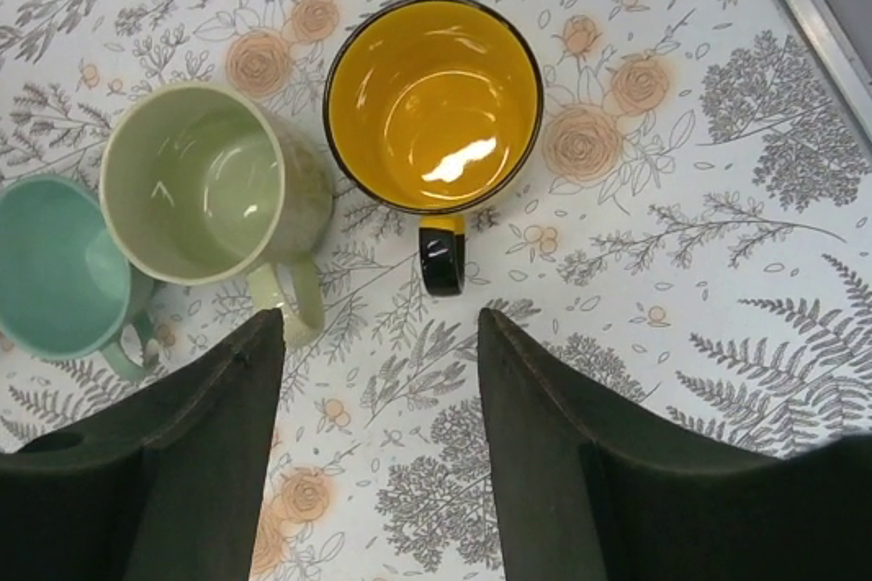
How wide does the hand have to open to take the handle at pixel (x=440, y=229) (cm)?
1.8 cm

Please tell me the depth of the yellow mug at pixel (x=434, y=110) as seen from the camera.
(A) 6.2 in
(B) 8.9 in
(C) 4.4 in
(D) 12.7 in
D

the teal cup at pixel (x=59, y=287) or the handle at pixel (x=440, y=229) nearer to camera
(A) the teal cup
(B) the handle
B

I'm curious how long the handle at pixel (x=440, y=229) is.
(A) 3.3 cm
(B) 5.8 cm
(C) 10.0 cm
A

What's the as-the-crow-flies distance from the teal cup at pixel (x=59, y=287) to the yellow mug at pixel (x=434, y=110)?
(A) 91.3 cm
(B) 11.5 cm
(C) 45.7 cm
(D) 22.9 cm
D

